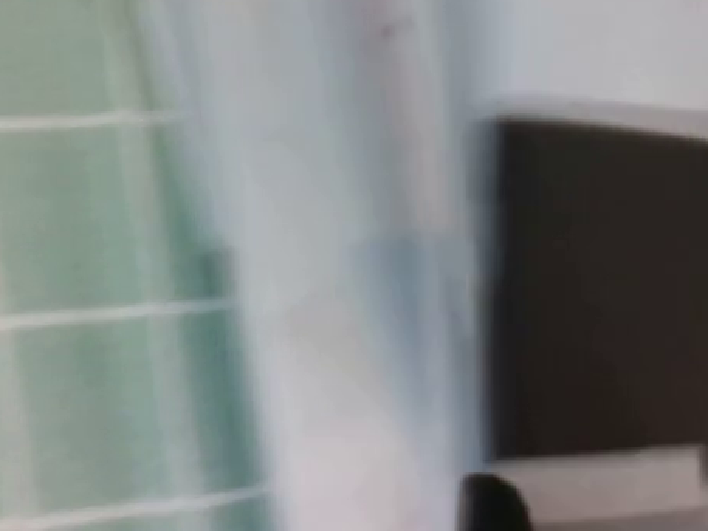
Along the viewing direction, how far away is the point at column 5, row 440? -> approx. 0.199 meters
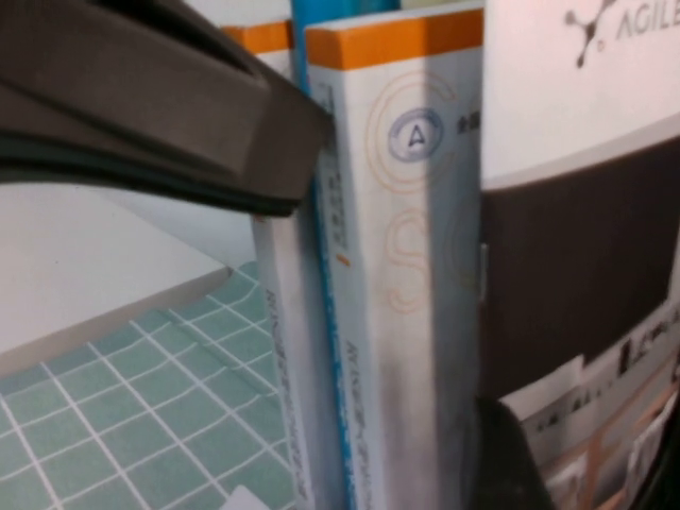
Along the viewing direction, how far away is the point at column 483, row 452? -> approx. 0.090 meters
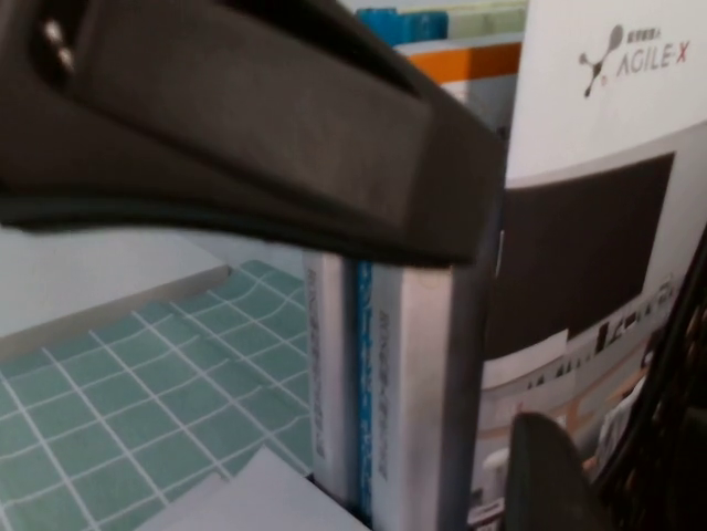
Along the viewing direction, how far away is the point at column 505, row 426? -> approx. 0.193 meters
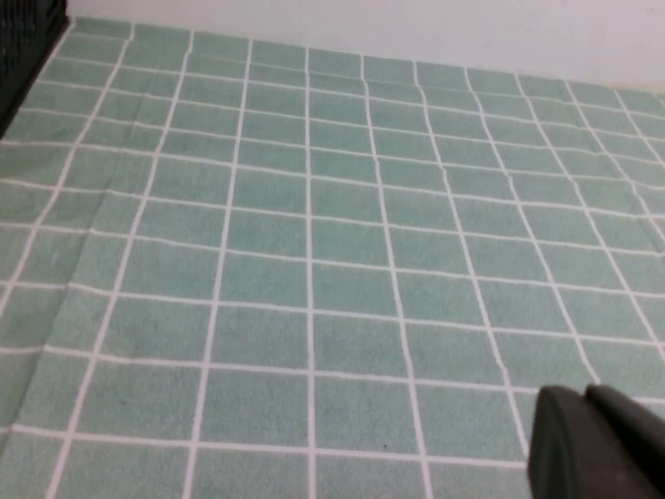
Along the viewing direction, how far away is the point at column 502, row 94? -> approx. 0.546 meters
